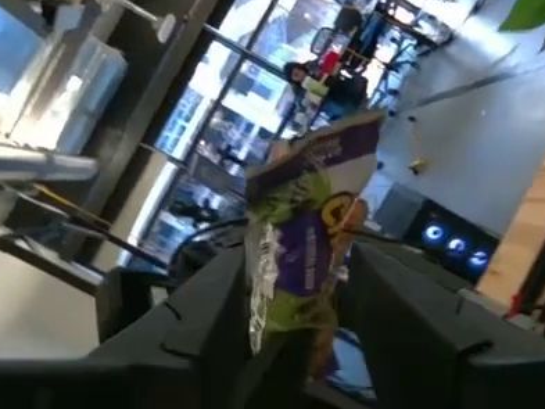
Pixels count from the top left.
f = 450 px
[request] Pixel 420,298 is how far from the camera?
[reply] Approx. 3.0 inches.
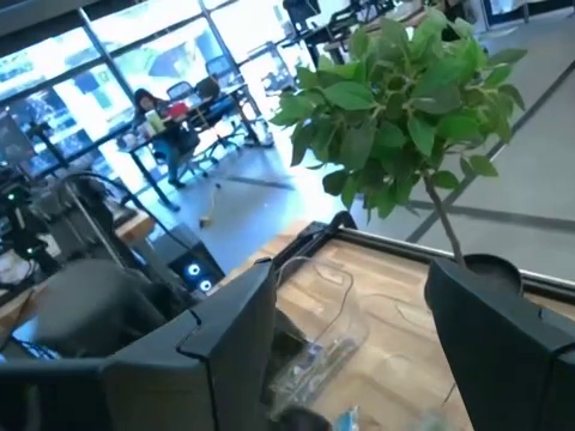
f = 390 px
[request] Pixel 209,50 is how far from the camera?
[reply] Approx. 193.9 inches.
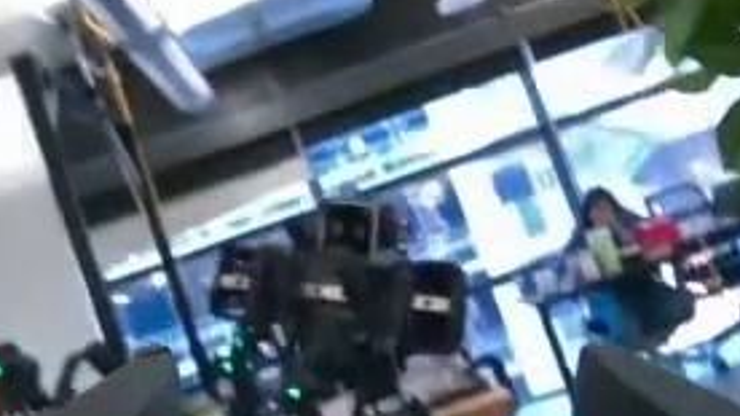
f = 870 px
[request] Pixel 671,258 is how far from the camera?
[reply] Approx. 180.0 inches.
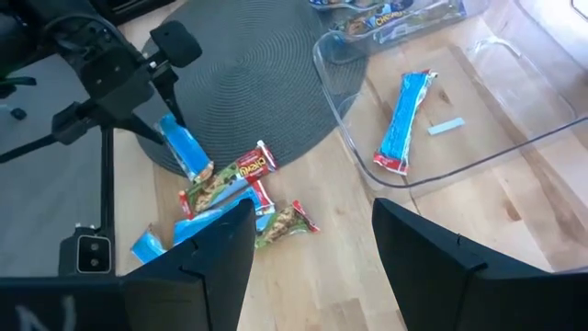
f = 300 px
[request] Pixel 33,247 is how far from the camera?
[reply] Approx. 53.0 inches.
